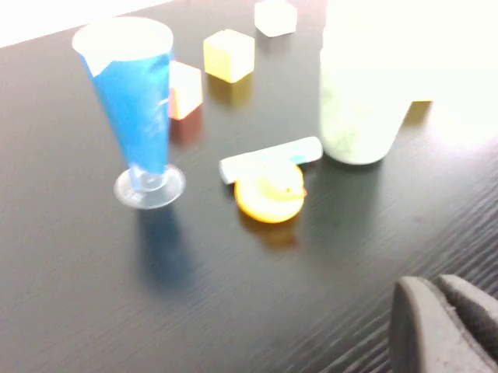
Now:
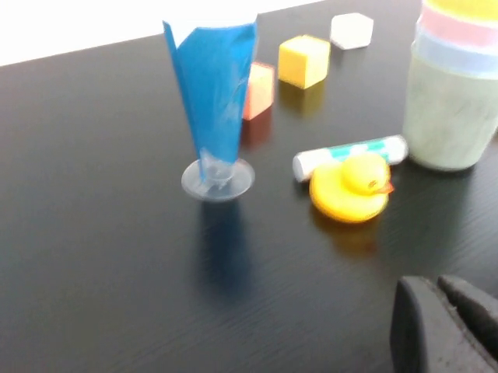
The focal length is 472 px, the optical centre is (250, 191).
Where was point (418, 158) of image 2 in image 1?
[332, 155]
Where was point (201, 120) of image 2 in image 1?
[127, 139]
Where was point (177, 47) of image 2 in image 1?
[95, 77]
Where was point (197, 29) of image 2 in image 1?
[112, 62]
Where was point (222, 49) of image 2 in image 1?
[140, 78]
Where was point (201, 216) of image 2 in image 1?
[134, 226]
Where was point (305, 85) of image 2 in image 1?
[232, 80]
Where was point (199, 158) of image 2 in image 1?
[130, 168]
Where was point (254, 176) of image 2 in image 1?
[185, 181]
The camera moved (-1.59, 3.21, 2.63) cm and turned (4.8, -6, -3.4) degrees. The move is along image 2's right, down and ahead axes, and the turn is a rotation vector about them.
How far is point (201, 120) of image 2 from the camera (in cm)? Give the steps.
In image 1: (127, 139)
Lens distortion: small
With the camera's turn undone = (127, 139) rotated by (-4.8, 6, 3.4) degrees = (181, 174)
Shift in y = 174 - 120 = 54 px
Pixels from centre = 174 - 191 = -17 px
Depth = (focal length × move down - pixels from centre × move ahead) / shift = (472 × 3.21 - (-17) × 2.63) / 54 = (1515.12 - (-44.71)) / 54 = 1559.83 / 54 = 28.9 cm
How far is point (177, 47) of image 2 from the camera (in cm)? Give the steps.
In image 1: (95, 77)
Lens distortion: small
With the camera's turn undone = (95, 77) rotated by (-4.8, 6, 3.4) degrees = (156, 114)
Shift in y = 114 - 47 = 67 px
Pixels from centre = 114 - 191 = -77 px
Depth = (focal length × move down - pixels from centre × move ahead) / shift = (472 × 3.21 - (-77) × 2.63) / 67 = (1515.12 - (-202.51)) / 67 = 1717.63 / 67 = 25.6 cm
